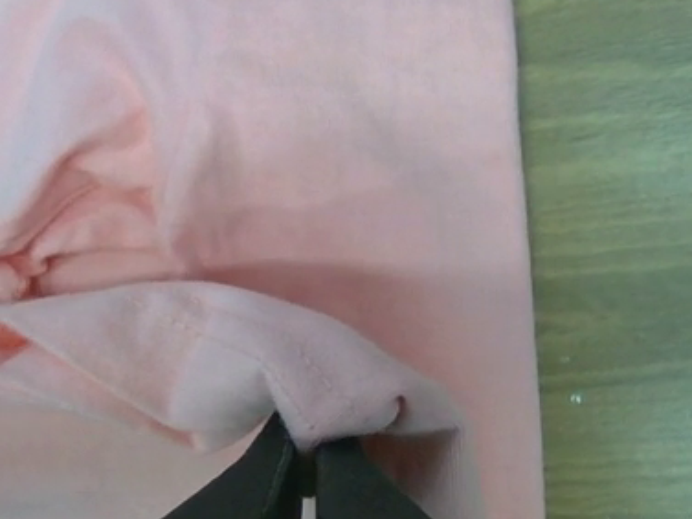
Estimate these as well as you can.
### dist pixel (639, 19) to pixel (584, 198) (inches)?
approximately 1.7 in

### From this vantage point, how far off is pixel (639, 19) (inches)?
approximately 6.9 in

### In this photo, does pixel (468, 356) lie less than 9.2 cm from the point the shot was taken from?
no

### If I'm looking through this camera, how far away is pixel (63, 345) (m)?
approximately 0.162 m

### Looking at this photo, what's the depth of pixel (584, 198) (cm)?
approximately 18.2 cm

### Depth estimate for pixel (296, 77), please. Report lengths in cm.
approximately 18.5 cm

